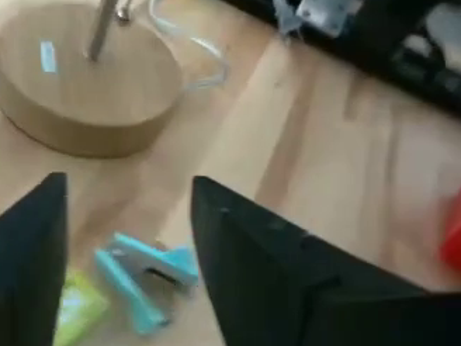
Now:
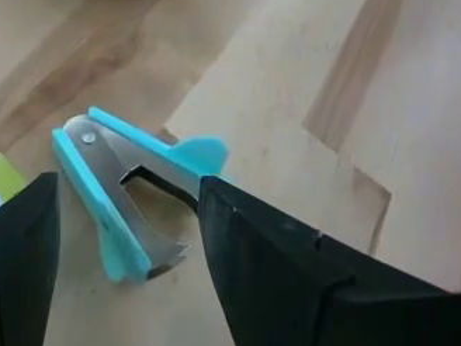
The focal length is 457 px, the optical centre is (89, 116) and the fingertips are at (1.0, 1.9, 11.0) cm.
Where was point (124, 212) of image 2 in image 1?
[142, 292]
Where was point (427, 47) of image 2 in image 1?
[323, 168]
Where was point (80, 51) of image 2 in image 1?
[104, 197]
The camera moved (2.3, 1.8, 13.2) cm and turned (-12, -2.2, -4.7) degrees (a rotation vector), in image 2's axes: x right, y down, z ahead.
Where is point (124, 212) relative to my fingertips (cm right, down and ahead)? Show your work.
In image 1: (142, 292)
Lens distortion: small, but there's too little parallax to triangulate reliably
Estimated depth ~ 13.8 cm
Right of the camera = (x - centre x) * depth / focal length = (124 - 89) * 13.8 / 457 = 1.1 cm
Down from the camera = (y - centre y) * depth / focal length = (212 - 116) * 13.8 / 457 = 2.9 cm
Offset = (right, down, depth) - fingertips = (1.1, 2.9, 13.8) - (1.0, 1.9, 11.0) = (0.1, 1.0, 2.8) cm
Is that point where the fingertips would close? no
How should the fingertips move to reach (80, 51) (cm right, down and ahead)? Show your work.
In image 1: (104, 197)
Lens distortion: small
Without the rotation = (104, 197) rotated by (12, 2.2, 4.7) degrees = (119, 102)
Shift in y = 102 - 51 = 51 px
Pixels from centre = 102 - 116 = -14 px
Depth = (focal length * move down - pixels from centre * move ahead) / shift = (457 * 1.8 - (-14) * 13.2) / 51 = (822.6 - (-184.8)) / 51 = 1007.4 / 51 = 19.8 cm
Right of the camera = (x - centre x) * depth / focal length = (80 - 89) * 19.8 / 457 = -0.4 cm
Down from the camera = (y - centre y) * depth / focal length = (51 - 116) * 19.8 / 457 = -2.8 cm
Offset = (right, down, depth) - fingertips = (-0.4, -2.8, 19.8) - (1.0, 1.9, 11.0) = (-1.4, -4.7, 8.8) cm
Is that point where the fingertips would close? no
